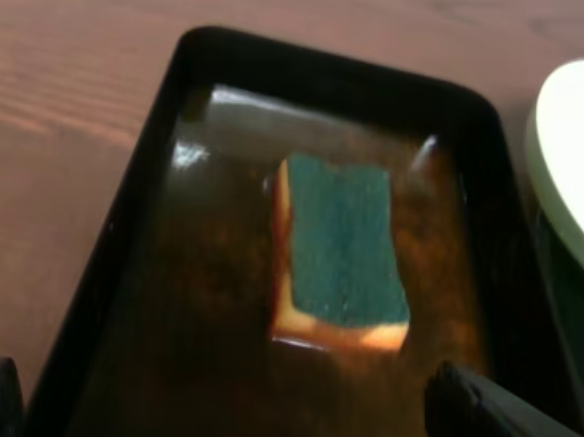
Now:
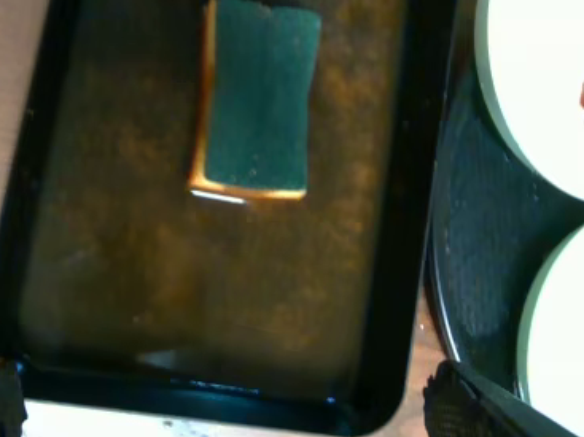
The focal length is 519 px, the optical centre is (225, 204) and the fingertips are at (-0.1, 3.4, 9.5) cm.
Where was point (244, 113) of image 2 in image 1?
[327, 250]
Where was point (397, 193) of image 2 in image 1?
[509, 342]
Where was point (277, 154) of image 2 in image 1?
[369, 287]
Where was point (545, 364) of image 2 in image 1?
out of view
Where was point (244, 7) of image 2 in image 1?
[314, 161]
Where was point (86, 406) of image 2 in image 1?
out of view
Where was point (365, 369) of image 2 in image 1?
out of view
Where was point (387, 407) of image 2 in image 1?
out of view
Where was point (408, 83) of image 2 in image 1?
[480, 241]
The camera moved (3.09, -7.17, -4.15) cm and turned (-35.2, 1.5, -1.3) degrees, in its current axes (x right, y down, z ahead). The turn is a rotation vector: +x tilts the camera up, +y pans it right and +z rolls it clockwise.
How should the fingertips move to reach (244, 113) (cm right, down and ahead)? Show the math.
Match in image 1: (327, 250)
Lens distortion: small
Corrected for the turn = (327, 250) rotated by (35.2, -1.5, 1.3) degrees = (330, -94)
Parallax in y = -94 − 113 = -207 px
Pixels from centre = -94 − 204 = -298 px
Depth = (focal length × move down − pixels from centre × move ahead) / parallax = (519 × (-7.17) − (-298) × (-4.15)) / (-207) = (-3721.23 − 1236.7) / (-207) = -4957.93 / (-207) = 24.0 cm
Right of the camera = (x − centre x) × depth / focal length = (244 − 225) × 24.0 / 519 = 0.9 cm
Down from the camera = (y − centre y) × depth / focal length = (113 − 204) × 24.0 / 519 = -4.2 cm
Offset = (right, down, depth) − fingertips = (0.9, -4.2, 24.0) − (-0.1, 3.4, 9.5) = (1.0, -7.6, 14.5) cm
Between the fingers? no
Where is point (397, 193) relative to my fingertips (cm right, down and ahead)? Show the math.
Match in image 1: (509, 342)
Lens distortion: small
Corrected for the turn = (509, 342) rotated by (35.2, -1.5, 1.3) degrees = (499, 19)
Parallax in y = 19 − 193 = -174 px
Pixels from centre = 19 − 204 = -185 px
Depth = (focal length × move down − pixels from centre × move ahead) / parallax = (519 × (-7.17) − (-185) × (-4.15)) / (-174) = (-3721.23 − 767.75) / (-174) = -4488.98 / (-174) = 25.8 cm
Right of the camera = (x − centre x) × depth / focal length = (397 − 225) × 25.8 / 519 = 8.6 cm
Down from the camera = (y − centre y) × depth / focal length = (193 − 204) × 25.8 / 519 = -0.5 cm
Offset = (right, down, depth) − fingertips = (8.6, -0.5, 25.8) − (-0.1, 3.4, 9.5) = (8.7, -3.9, 16.3) cm
Between the fingers? no
